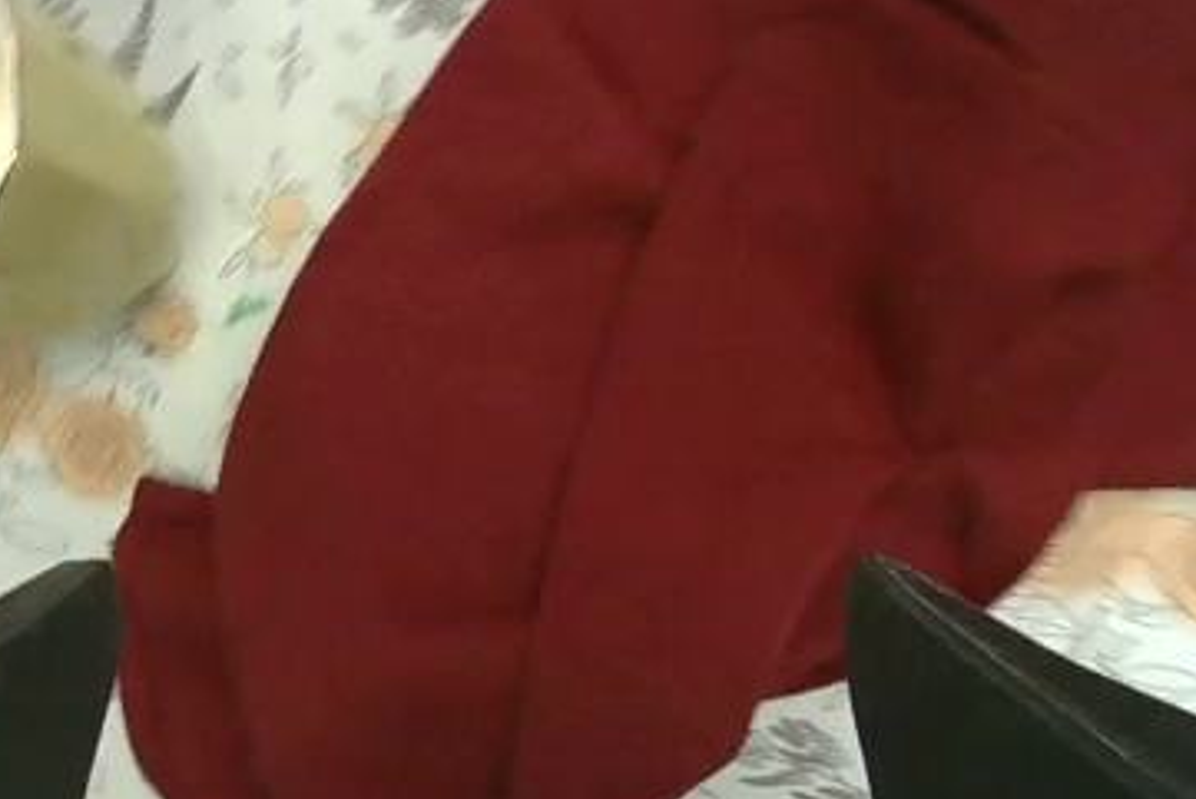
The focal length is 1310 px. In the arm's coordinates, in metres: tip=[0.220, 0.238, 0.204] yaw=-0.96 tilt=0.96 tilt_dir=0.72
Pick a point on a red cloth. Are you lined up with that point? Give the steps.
Red cloth: pixel (969, 130)
Spot straight below the gripper: (581, 565)
Gap right in the image: about 0.088 m
Gap up in the image: about 0.100 m
Image right, in the arm's axes = (cos(yaw), sin(yaw)) = (cos(-0.96), sin(-0.96)) = (0.574, -0.819)
Image up, in the arm's axes = (-sin(yaw), cos(yaw)) = (0.819, 0.574)
Move = gap right * image right + gap up * image up = 0.088 * (0.574, -0.819) + 0.100 * (0.819, 0.574) = (0.132, -0.015) m
Target = tip + move = (0.220, 0.238) + (0.132, -0.015) = (0.352, 0.223) m
Distance to move = sqrt(0.132^2 + (-0.015)^2) = 0.133 m
Lined up (within 0.02 m)? 0.133 >= 0.02, so no
